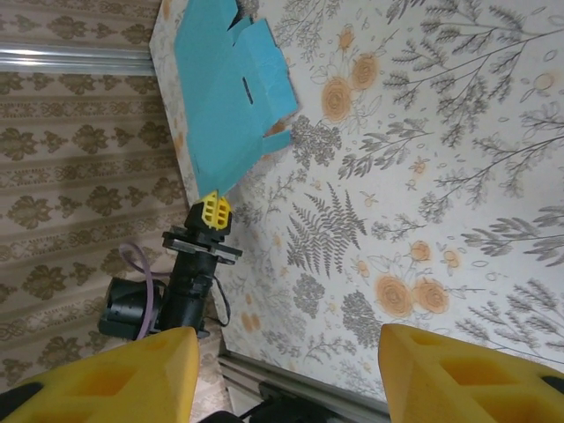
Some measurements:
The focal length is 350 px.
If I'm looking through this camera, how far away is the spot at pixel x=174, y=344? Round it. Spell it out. Eight centimetres.
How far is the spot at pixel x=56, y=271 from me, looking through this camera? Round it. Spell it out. Sixty-seven centimetres.
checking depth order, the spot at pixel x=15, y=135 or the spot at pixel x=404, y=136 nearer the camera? The spot at pixel x=404, y=136.
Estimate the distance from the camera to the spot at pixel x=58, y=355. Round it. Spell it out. Sixty-five centimetres.
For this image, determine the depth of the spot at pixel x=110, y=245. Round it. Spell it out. Seventy-three centimetres.
